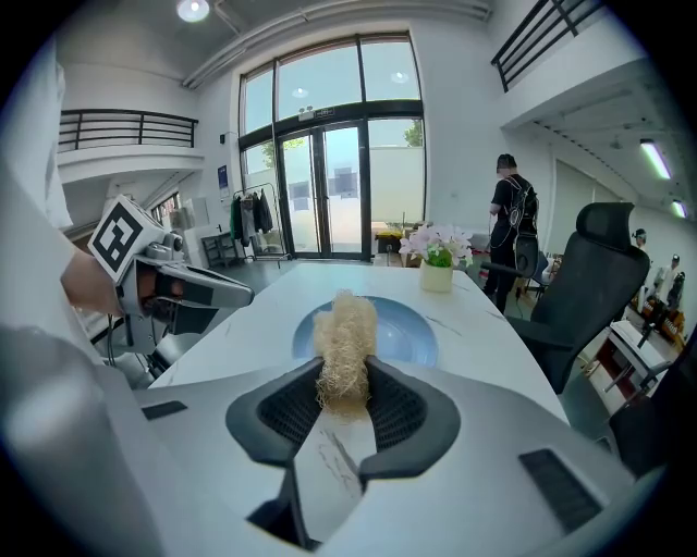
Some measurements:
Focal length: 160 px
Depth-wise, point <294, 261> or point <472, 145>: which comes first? point <472, 145>
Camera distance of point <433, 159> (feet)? 6.1 feet
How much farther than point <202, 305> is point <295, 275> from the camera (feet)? 1.6 feet
